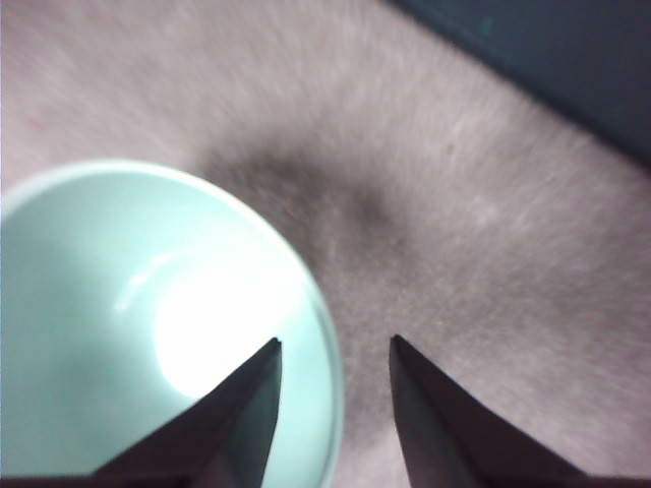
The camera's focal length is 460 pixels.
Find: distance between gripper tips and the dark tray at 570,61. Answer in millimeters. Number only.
117
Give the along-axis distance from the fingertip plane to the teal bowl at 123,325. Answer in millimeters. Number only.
40
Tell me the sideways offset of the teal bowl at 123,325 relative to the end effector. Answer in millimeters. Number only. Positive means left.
77
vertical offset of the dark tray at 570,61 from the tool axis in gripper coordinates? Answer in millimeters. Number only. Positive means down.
-73
